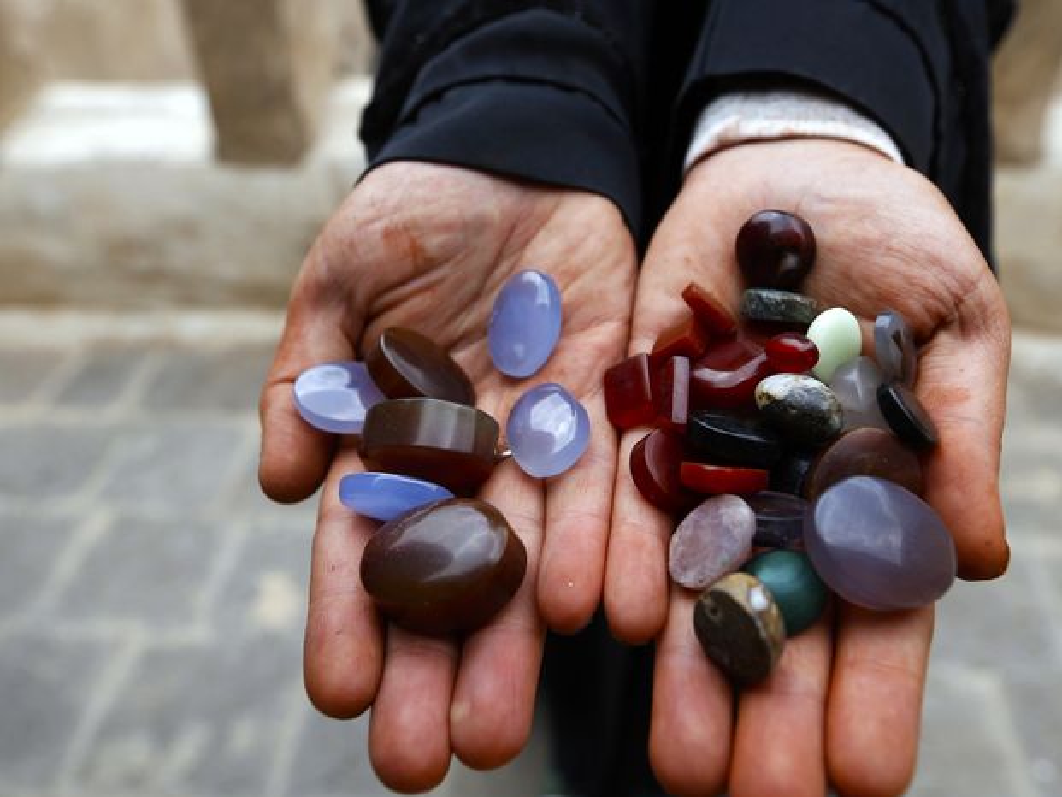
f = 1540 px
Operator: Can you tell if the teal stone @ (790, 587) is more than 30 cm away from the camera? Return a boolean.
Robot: True
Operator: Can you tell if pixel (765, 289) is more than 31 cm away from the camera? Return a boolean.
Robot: True
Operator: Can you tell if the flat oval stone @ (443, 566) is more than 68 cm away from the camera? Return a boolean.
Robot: False
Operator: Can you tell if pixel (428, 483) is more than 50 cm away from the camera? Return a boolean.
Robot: False
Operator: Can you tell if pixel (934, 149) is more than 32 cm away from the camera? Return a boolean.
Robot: True
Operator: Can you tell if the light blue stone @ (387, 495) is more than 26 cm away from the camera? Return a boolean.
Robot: True
